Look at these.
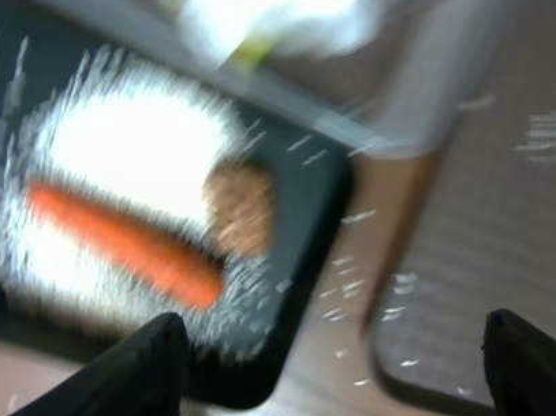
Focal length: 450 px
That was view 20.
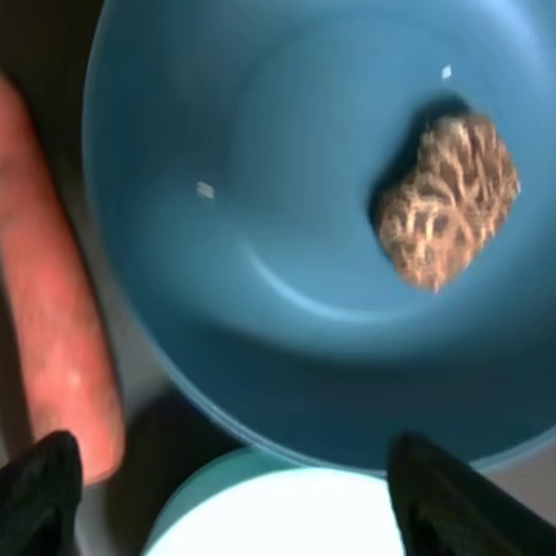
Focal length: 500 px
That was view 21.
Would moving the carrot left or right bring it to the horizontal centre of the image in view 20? right
